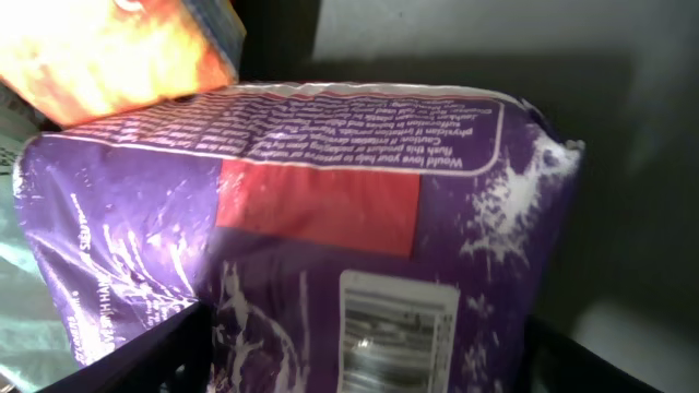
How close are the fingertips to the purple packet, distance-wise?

approximately 42 millimeters

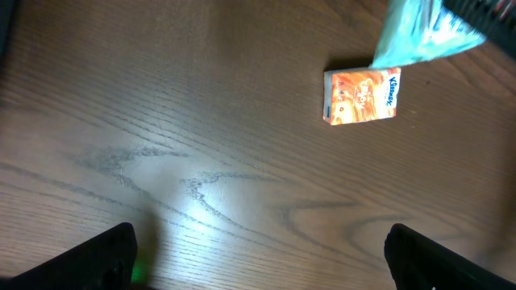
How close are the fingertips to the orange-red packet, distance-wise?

approximately 211 millimeters

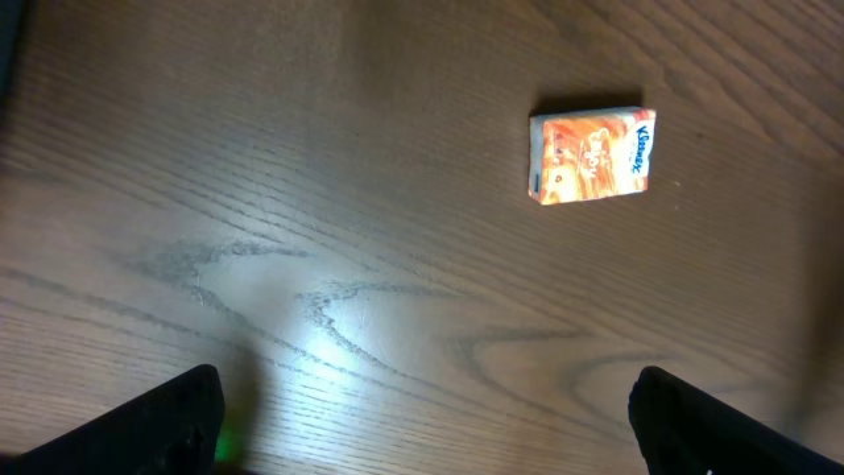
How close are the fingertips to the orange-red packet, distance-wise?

approximately 211 millimeters

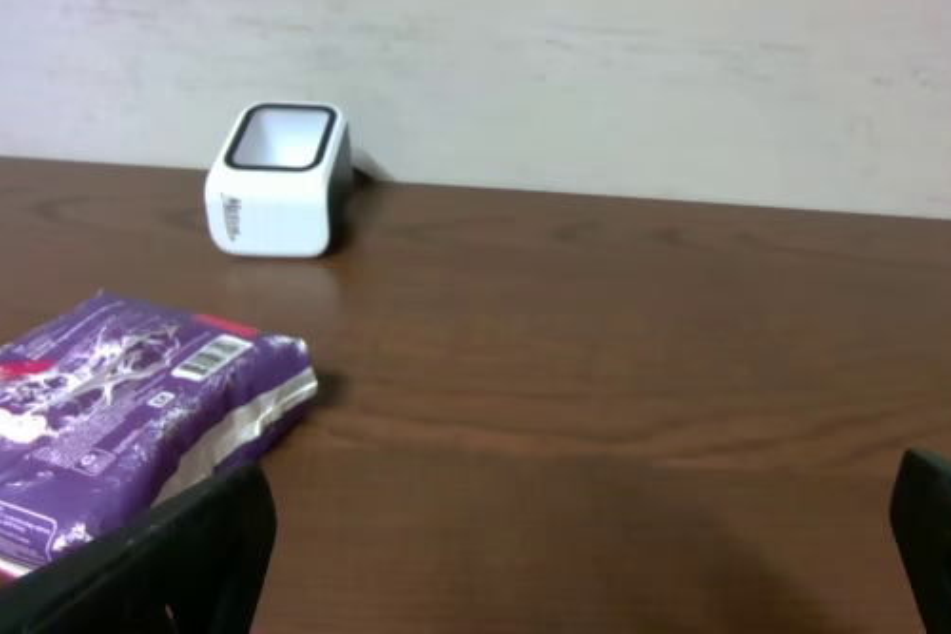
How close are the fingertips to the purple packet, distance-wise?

approximately 239 millimeters

